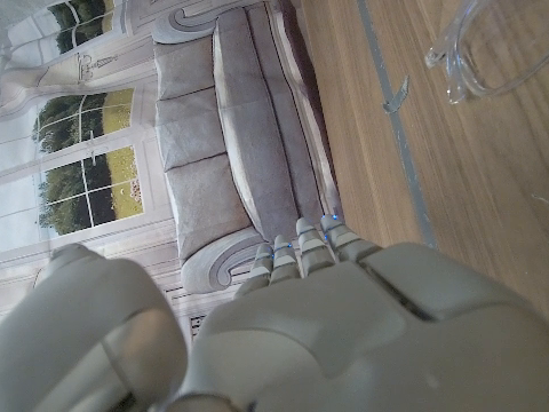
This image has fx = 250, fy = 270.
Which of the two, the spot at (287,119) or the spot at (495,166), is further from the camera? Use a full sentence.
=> Out of the spot at (287,119) and the spot at (495,166), the one further from the camera is the spot at (287,119).
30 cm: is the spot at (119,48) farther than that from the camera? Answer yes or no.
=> yes
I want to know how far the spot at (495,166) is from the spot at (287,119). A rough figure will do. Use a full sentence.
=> The vector from the spot at (495,166) to the spot at (287,119) has a length of 45 cm.
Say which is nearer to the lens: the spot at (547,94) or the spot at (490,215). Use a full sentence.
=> Looking at the spot at (547,94) and the spot at (490,215), the camera sits closer to the spot at (547,94).
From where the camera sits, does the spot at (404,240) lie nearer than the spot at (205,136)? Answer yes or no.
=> yes
